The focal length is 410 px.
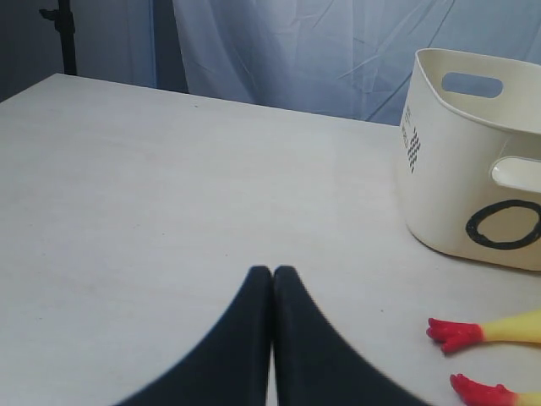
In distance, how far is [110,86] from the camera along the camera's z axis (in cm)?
70.0

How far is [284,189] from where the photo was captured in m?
0.50

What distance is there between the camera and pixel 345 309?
0.35 meters

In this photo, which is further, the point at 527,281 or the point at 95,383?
the point at 527,281

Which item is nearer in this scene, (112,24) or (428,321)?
(428,321)

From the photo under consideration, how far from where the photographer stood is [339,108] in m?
0.86

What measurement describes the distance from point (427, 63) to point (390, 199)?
18.4cm

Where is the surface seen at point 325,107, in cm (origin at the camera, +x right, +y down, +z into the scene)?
(11.8, -15.9, 86.4)

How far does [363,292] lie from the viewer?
1.215 ft

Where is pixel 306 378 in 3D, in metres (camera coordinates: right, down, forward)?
(0.006, 0.030, 0.065)

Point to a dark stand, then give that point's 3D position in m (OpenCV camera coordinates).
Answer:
[67,35], at (-0.376, -0.278, 0.783)

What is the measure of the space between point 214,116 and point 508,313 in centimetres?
46.1

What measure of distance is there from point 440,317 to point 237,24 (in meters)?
0.67

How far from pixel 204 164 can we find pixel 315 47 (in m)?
0.41

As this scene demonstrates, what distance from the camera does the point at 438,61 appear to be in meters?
0.55

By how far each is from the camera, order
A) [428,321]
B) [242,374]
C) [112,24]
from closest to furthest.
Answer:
[242,374] → [428,321] → [112,24]

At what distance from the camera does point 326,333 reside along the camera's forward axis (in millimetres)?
81

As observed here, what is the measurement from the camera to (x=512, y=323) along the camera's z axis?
1.107ft
